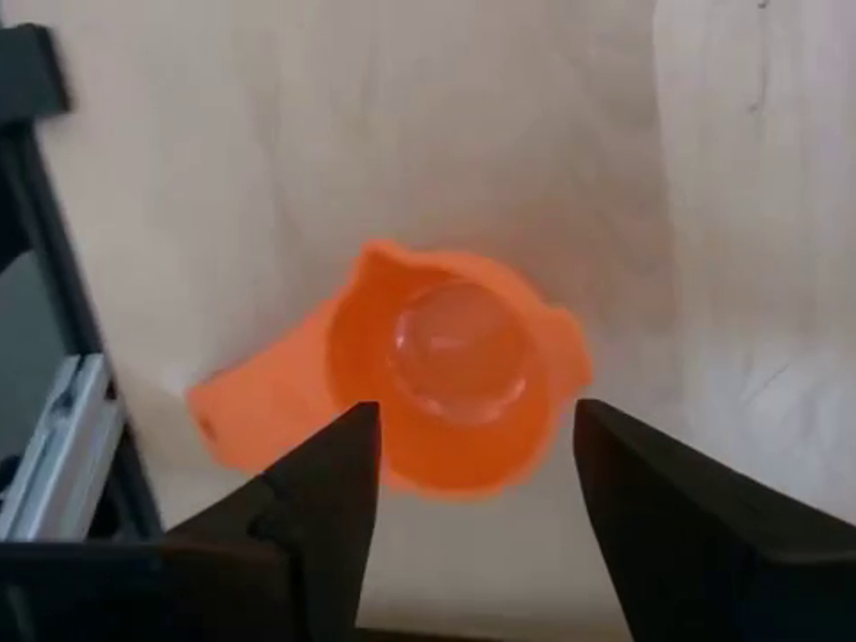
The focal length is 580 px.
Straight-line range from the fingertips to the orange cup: 5 cm.
